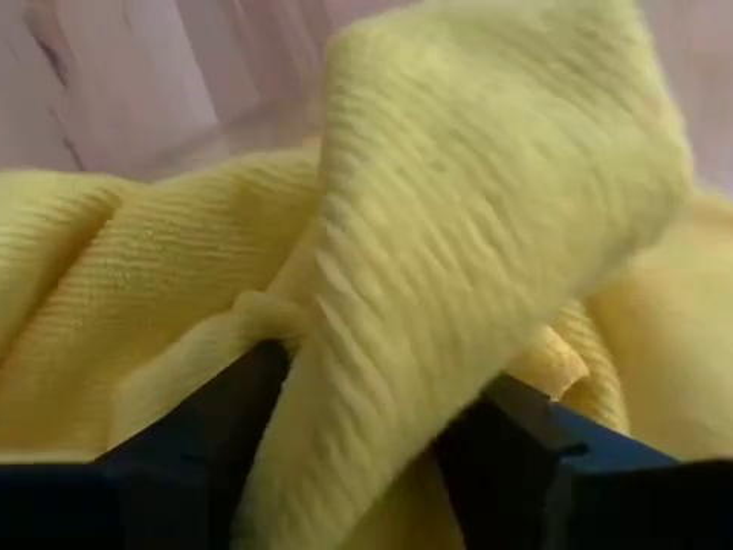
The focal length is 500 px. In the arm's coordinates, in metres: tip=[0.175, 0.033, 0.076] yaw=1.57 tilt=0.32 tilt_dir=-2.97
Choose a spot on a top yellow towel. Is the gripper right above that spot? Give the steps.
Top yellow towel: at (455, 229)
Spot straight below the gripper: (359, 361)
Gap right in the picture ≈ 0.013 m
Gap up in the picture ≈ 0.026 m
Picture right, in the arm's axes = (cos(yaw), sin(yaw)) = (cos(1.57), sin(1.57)) = (0.001, 1.000)
Picture up, in the arm's axes = (-sin(yaw), cos(yaw)) = (-1.000, 0.001)
Move = gap right × picture right + gap up × picture up = 0.013 × (0.001, 1.000) + 0.026 × (-1.000, 0.001) = (-0.026, 0.013) m
Target = tip + move = (0.175, 0.033) + (-0.026, 0.013) = (0.149, 0.046) m
Length of the move = √((-0.026)² + 0.013²) = 0.029 m
Lined up (within 0.02 m)? 0.029 ≥ 0.02, so no
